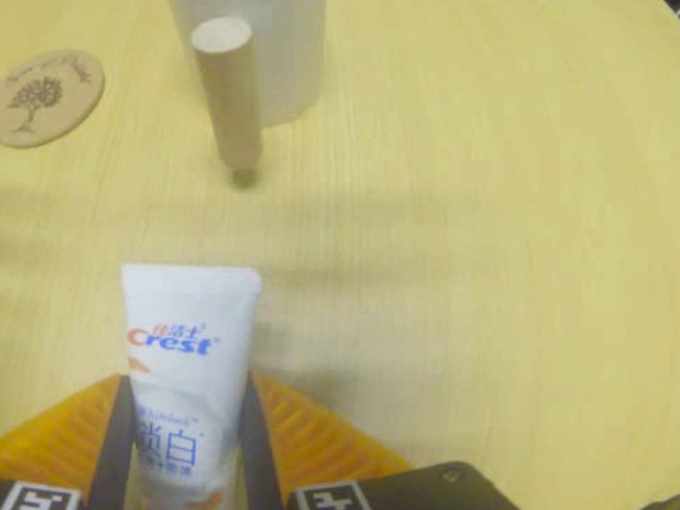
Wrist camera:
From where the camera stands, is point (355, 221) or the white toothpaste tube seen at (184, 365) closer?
white toothpaste tube seen at (184, 365)
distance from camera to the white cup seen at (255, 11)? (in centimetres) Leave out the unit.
15.0
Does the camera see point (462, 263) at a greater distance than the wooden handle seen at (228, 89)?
Yes.
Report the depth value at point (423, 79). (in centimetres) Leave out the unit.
24.7
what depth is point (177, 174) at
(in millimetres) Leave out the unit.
213
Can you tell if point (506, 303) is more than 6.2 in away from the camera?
Yes.
